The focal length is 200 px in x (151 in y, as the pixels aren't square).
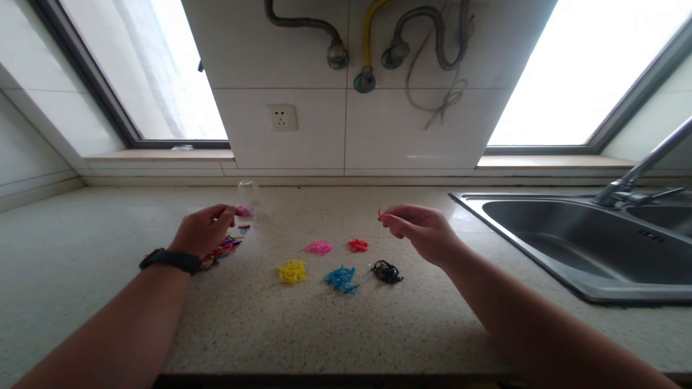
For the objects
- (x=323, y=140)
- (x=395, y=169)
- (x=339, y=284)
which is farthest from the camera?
(x=395, y=169)

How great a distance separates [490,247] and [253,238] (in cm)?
49.2

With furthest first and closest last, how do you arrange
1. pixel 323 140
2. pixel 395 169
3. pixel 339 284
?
1. pixel 395 169
2. pixel 323 140
3. pixel 339 284

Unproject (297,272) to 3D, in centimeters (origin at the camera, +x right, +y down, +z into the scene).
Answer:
(-8.1, 17.3, 32.4)

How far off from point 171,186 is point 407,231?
0.799 meters

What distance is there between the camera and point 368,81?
46.9 cm

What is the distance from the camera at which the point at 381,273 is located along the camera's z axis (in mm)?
331

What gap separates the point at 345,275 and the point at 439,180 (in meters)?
0.563

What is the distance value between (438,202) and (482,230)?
6.01 inches

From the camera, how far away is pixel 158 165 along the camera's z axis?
25.39 inches

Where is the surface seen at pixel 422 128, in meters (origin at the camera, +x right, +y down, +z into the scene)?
(0.220, -0.256, 0.592)

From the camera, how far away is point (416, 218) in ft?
0.883

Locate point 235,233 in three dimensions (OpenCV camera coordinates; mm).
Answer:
(-248, 115, 429)

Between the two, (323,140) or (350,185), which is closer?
(323,140)

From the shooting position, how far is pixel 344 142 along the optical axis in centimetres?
61.8

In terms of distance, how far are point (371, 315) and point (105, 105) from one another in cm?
114.5

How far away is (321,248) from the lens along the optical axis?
1.259ft

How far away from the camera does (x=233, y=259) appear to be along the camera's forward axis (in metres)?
0.358

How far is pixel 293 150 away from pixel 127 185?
62.7cm

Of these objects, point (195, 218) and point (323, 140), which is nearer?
point (195, 218)

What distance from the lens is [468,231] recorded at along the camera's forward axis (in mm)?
462

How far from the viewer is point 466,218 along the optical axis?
510 mm
